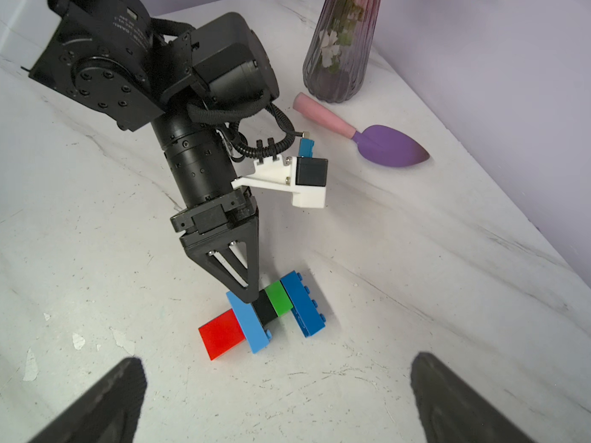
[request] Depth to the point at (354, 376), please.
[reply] approximately 0.325m
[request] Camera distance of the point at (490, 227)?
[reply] approximately 0.422m
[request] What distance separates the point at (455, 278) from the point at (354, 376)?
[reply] approximately 0.176m
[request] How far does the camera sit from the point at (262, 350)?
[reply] approximately 0.322m
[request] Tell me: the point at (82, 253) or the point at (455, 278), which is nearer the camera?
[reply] the point at (82, 253)
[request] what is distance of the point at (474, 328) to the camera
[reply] approximately 0.364m
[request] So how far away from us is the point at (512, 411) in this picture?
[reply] approximately 0.335m
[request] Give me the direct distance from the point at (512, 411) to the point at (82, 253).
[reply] approximately 0.515m
